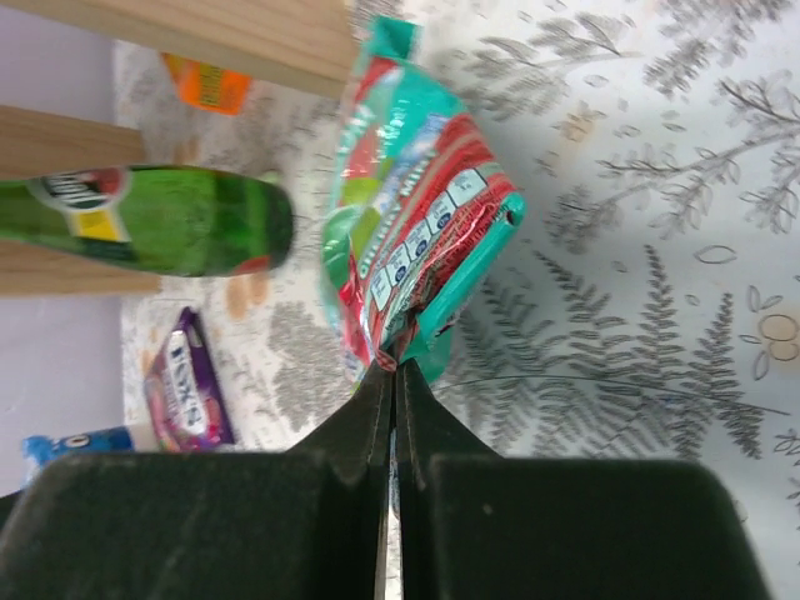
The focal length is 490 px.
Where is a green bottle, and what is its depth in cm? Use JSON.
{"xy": [190, 221], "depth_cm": 27.8}
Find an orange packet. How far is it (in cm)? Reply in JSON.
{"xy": [209, 88], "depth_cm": 35.4}
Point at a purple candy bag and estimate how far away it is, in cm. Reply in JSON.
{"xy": [181, 388], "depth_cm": 42.7}
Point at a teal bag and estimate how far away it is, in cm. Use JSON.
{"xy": [426, 206], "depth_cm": 13.4}
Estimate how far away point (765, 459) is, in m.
0.14
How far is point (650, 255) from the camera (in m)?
0.16
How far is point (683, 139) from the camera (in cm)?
15.4
